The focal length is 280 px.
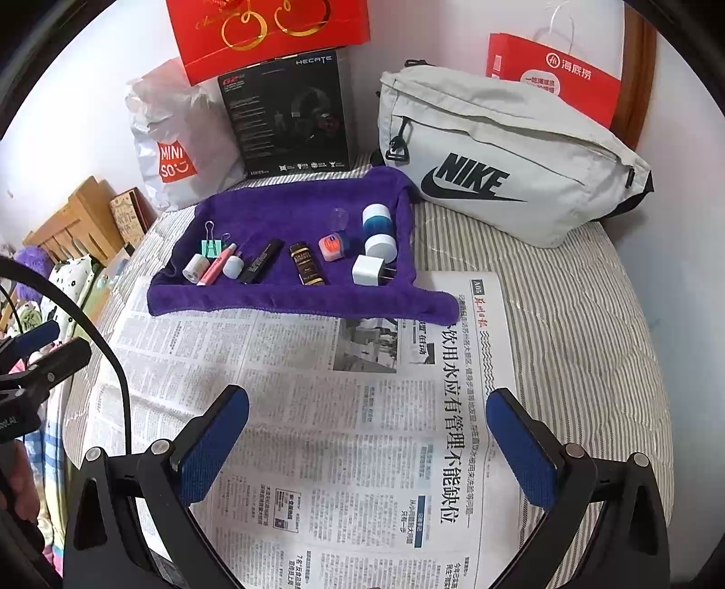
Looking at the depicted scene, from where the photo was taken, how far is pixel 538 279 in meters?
0.304

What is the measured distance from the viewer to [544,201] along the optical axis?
0.900 feet

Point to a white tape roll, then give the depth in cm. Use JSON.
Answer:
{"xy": [195, 267], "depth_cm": 31.9}

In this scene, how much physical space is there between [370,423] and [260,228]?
0.315 m

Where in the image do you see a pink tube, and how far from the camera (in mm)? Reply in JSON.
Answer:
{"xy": [219, 265], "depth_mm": 333}

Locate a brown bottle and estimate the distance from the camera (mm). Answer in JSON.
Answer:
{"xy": [309, 264], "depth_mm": 320}

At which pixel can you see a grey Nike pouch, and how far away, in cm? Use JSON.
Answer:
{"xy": [503, 158], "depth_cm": 27.6}

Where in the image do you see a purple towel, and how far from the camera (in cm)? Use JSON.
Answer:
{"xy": [281, 298], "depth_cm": 28.2}

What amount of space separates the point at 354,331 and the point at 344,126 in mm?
344

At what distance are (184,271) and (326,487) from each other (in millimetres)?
316

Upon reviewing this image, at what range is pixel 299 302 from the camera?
285 millimetres

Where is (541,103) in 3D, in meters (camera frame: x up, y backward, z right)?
(0.260, -0.230, 0.219)

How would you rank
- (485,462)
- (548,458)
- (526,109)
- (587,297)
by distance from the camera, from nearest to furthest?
1. (548,458)
2. (485,462)
3. (526,109)
4. (587,297)

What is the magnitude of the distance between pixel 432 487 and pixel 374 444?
0.062 m

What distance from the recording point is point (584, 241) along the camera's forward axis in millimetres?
341

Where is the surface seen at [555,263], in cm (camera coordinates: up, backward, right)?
(6.3, -32.0, 25.9)

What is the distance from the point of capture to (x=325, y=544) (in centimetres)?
16.8

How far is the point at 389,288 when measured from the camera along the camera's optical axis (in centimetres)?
26.3

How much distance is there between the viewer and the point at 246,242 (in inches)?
14.48

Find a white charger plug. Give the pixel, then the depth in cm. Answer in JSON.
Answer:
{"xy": [367, 270], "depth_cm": 28.7}

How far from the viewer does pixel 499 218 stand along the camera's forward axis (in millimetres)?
332

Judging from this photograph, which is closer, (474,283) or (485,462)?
(485,462)

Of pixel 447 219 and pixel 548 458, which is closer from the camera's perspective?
pixel 548 458
